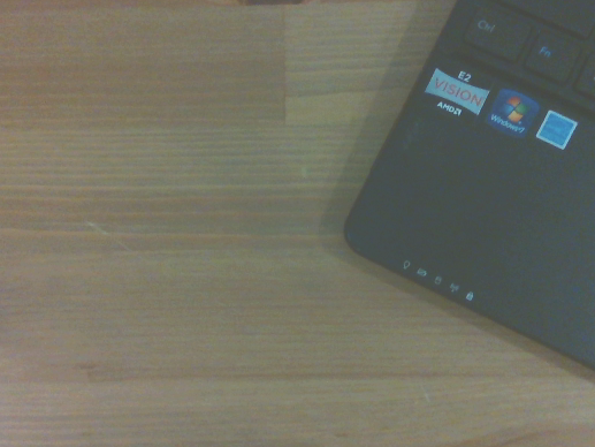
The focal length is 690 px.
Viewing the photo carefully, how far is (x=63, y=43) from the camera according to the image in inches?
10.48

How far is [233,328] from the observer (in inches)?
9.56

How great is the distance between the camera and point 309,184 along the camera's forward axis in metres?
0.252

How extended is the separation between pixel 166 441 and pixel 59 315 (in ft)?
0.193

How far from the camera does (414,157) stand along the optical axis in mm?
243

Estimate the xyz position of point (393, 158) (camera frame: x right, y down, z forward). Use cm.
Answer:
(3.3, -2.3, 24.4)

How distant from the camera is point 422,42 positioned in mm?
261

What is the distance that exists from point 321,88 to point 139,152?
0.232 ft

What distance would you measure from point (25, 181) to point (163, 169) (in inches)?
2.00

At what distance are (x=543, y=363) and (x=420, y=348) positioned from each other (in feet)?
0.135

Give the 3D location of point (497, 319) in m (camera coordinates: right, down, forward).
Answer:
(0.067, 0.032, 0.233)

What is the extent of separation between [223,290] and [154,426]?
5.2 centimetres

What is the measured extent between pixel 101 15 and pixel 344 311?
14.4 centimetres

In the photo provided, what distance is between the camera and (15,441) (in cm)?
23.9

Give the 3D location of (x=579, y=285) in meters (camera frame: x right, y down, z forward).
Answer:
(0.093, 0.021, 0.233)

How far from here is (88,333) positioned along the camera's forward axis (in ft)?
0.803

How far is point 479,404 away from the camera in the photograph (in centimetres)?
23.5

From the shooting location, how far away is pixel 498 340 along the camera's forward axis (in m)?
0.238
